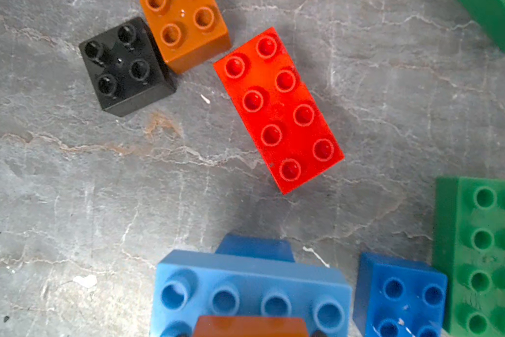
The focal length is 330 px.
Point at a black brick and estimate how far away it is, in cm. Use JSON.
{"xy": [125, 64], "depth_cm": 15.0}
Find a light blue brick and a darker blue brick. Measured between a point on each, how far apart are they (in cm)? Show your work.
Light blue brick: at (247, 292), depth ≈ 10.4 cm
Darker blue brick: at (254, 246), depth ≈ 15.0 cm
Gap across the image ≈ 0.4 cm
Depth gap = 15.0 - 10.4 = 4.6 cm
Total distance = √(gap across the image² + depth gap²) = √(0.4² + 4.6²) = 4.6 cm
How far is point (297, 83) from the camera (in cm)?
14.4
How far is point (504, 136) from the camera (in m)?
0.159
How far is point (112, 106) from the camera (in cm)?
15.0
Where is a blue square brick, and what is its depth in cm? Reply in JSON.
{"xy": [399, 302], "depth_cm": 14.0}
